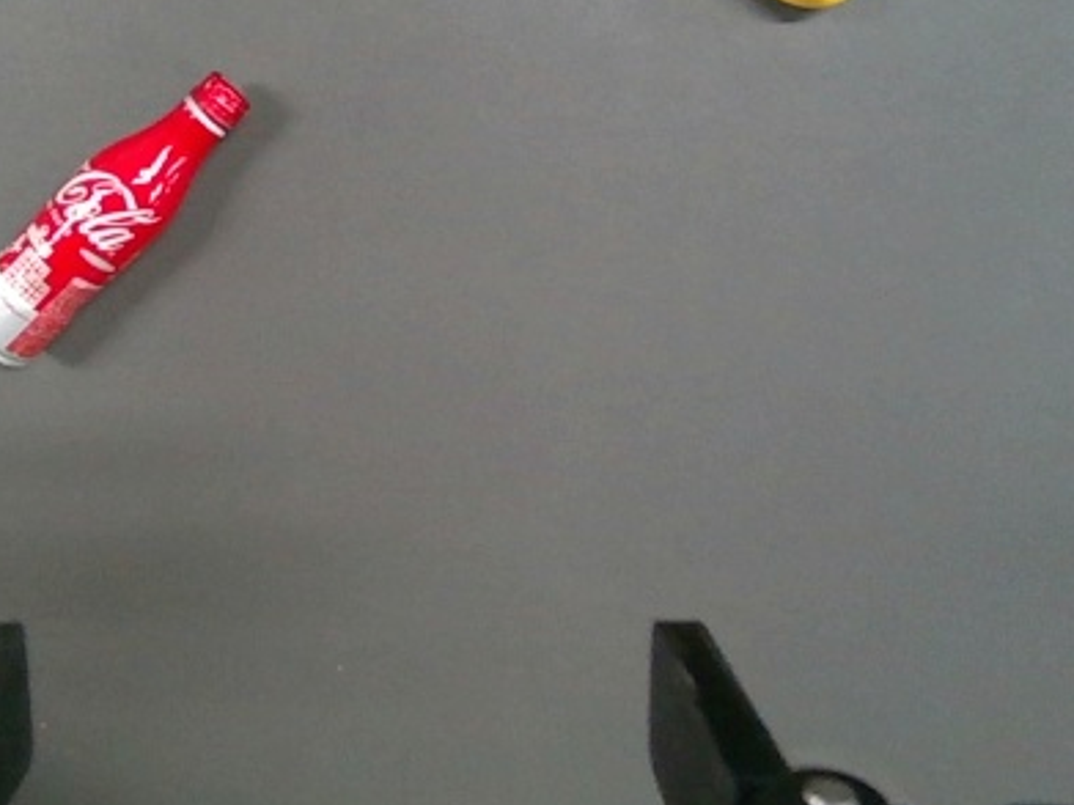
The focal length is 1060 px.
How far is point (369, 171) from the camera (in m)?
0.577
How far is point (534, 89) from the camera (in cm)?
56.8
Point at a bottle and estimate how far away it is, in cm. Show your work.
Location: (122, 196)
Endpoints: (69, 181), (139, 251)
Size in the image = √((139 - 69)² + (251 - 181)²) = 99 px
Physical size ≈ 4.9 cm
Depth = focal length · physical size / size in the image = 1060 · 4.9 / 99 = 52.5 cm
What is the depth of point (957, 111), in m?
0.565
